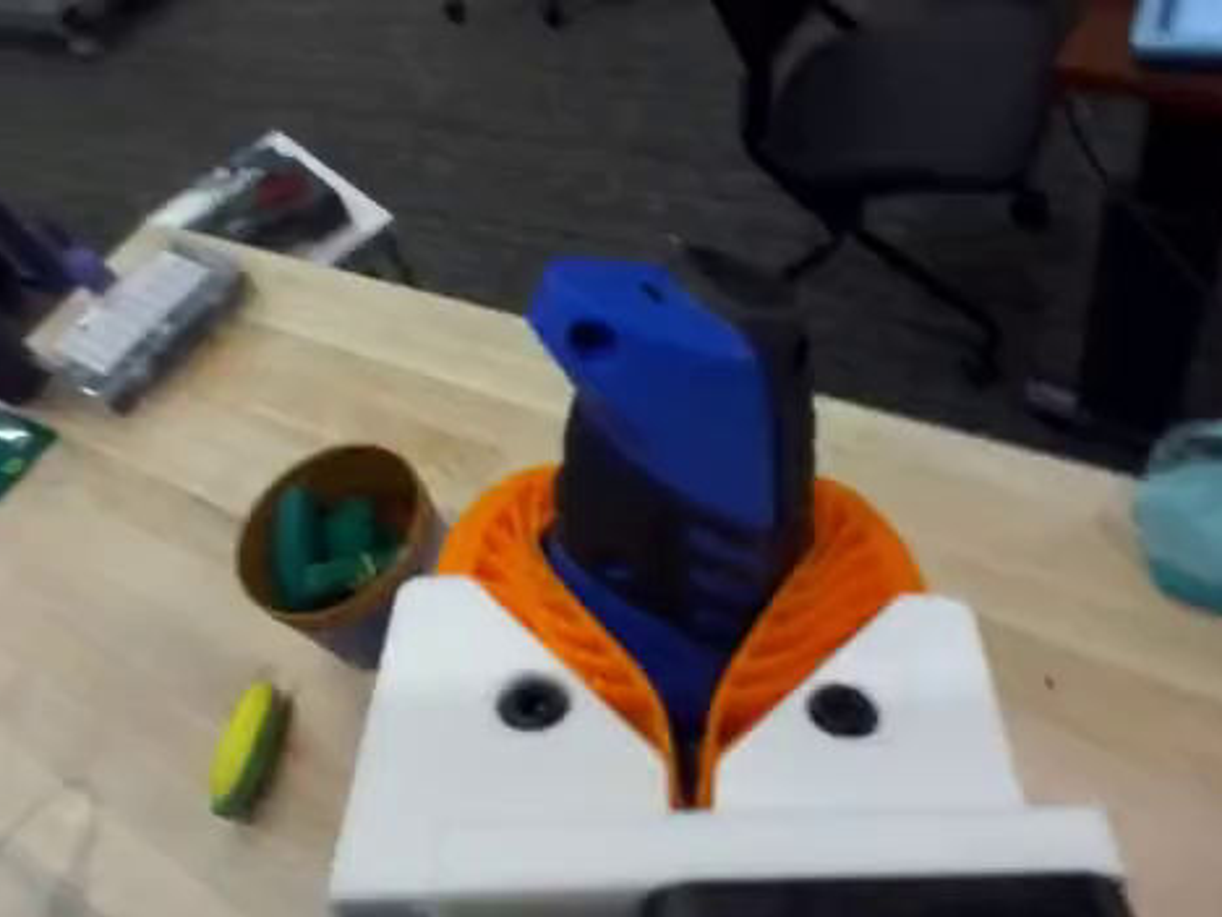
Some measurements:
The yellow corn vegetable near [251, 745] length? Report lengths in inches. 3.7 in
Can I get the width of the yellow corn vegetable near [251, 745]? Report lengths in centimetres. 4.2 cm
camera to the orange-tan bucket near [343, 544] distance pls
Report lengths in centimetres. 70.6 cm
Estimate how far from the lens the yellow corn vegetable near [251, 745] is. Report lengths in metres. 0.655 m
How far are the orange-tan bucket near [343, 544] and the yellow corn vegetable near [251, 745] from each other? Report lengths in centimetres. 15.0 cm
